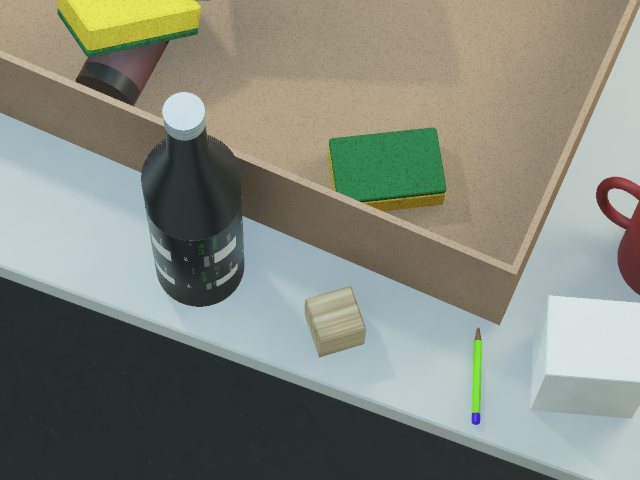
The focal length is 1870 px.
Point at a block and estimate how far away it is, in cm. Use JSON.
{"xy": [335, 321], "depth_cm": 154.4}
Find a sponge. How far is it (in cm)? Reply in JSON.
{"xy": [389, 169], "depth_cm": 160.3}
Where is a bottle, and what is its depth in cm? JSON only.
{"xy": [193, 207], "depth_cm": 140.6}
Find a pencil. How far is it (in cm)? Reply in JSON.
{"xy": [476, 378], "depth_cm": 156.3}
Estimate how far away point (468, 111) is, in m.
1.660
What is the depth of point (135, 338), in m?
2.344
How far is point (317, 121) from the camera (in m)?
1.654
